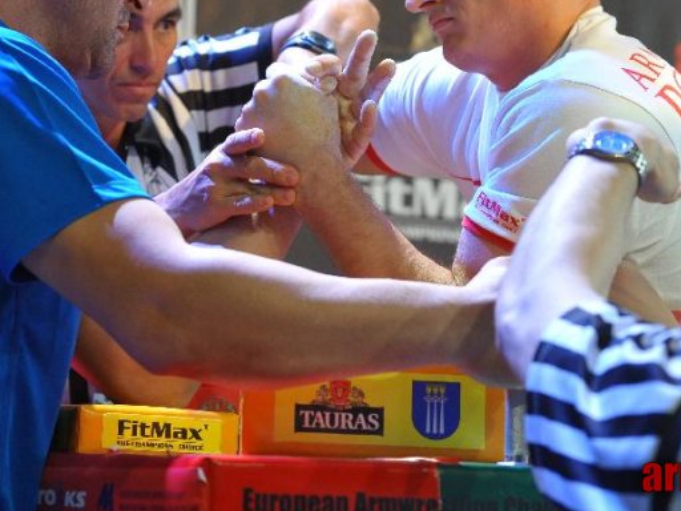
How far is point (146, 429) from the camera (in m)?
1.50
